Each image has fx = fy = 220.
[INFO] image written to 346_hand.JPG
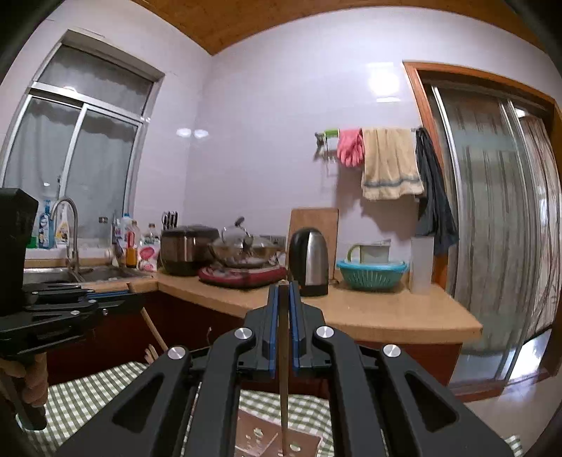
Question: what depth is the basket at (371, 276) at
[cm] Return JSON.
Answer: {"answer_cm": 71.8}

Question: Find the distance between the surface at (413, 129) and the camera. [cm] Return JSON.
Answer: {"answer_cm": 82.3}

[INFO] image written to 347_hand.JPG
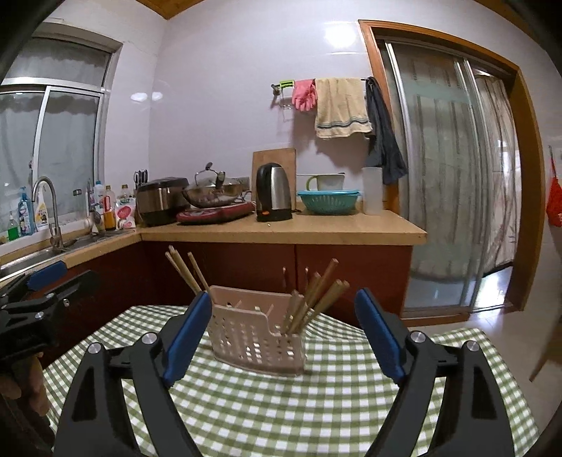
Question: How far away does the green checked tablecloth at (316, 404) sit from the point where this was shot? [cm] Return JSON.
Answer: {"answer_cm": 26.5}

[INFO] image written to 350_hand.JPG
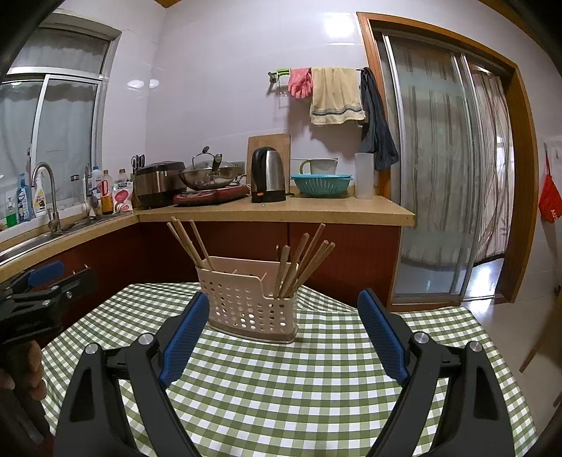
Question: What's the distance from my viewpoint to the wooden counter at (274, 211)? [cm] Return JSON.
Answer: {"answer_cm": 68.6}

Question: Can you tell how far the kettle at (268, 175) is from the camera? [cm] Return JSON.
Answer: {"answer_cm": 83.5}

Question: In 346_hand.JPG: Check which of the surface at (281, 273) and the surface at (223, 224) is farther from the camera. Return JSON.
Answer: {"answer": "surface at (223, 224)"}

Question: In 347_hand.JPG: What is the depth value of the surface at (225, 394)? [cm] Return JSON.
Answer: {"answer_cm": 29.0}

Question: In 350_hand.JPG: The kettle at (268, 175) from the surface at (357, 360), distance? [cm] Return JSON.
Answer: {"answer_cm": 72.1}

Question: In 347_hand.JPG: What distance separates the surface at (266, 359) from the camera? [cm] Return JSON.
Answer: {"answer_cm": 33.2}

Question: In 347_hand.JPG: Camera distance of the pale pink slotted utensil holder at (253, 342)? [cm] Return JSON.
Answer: {"answer_cm": 32.7}

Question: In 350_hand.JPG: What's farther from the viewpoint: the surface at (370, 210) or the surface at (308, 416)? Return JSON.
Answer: {"answer": "surface at (370, 210)"}

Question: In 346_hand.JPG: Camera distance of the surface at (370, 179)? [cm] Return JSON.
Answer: {"answer_cm": 92.7}

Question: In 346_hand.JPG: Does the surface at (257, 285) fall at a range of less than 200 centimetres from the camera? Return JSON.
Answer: {"answer": true}

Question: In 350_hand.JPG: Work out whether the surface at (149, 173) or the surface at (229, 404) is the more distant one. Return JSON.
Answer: {"answer": "surface at (149, 173)"}

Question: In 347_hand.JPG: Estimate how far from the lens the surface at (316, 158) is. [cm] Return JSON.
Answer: {"answer_cm": 112.7}

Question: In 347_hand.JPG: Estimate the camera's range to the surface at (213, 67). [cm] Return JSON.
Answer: {"answer_cm": 113.1}

